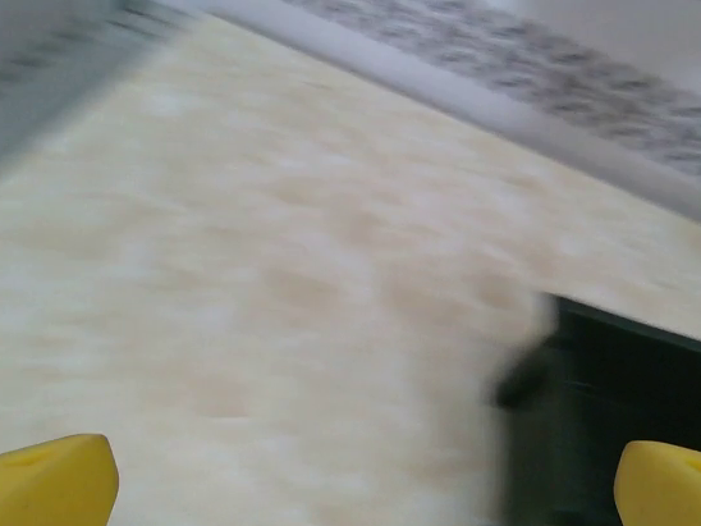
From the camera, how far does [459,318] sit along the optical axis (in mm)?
359

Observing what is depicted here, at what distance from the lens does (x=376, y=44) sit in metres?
0.497

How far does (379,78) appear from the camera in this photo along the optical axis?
0.520 meters

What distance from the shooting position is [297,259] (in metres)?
0.358

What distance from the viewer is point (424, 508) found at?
0.896 ft

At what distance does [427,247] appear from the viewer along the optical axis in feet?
1.292

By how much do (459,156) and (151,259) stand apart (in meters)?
0.290

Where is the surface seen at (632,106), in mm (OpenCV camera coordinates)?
(261, -144, 460)

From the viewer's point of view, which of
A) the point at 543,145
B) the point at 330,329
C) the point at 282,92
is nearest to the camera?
the point at 330,329

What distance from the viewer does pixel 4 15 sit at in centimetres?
42.9

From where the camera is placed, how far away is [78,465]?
0.083m

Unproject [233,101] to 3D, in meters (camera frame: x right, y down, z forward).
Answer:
(-0.102, -0.141, 0.447)

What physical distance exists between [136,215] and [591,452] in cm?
34.1

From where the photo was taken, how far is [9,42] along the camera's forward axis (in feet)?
1.458

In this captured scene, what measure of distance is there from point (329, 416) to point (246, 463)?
0.054m

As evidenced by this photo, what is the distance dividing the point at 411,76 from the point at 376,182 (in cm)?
14.9

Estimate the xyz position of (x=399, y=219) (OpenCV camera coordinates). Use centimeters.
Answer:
(4.0, -3.5, 40.6)

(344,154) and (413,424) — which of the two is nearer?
(413,424)

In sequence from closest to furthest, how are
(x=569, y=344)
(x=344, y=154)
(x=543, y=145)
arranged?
(x=569, y=344), (x=344, y=154), (x=543, y=145)

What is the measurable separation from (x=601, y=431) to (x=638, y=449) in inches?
10.92

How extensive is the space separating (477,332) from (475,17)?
0.940 feet

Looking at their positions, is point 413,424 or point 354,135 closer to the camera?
point 413,424

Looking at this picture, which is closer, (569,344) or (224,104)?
(569,344)
